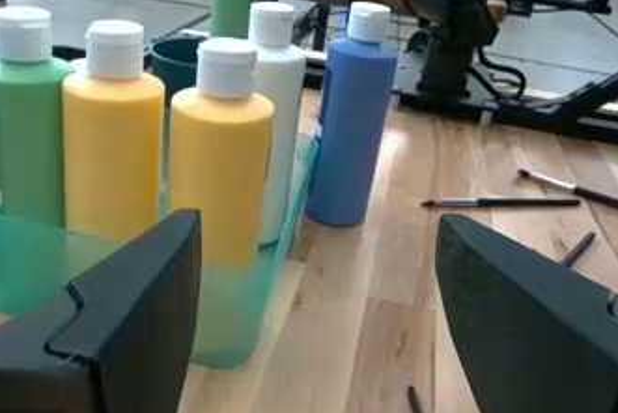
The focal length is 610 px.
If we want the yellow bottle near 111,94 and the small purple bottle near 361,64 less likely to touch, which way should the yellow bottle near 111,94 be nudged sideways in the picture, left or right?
left
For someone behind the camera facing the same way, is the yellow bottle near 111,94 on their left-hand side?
yes
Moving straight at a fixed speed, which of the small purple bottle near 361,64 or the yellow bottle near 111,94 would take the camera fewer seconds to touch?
the yellow bottle
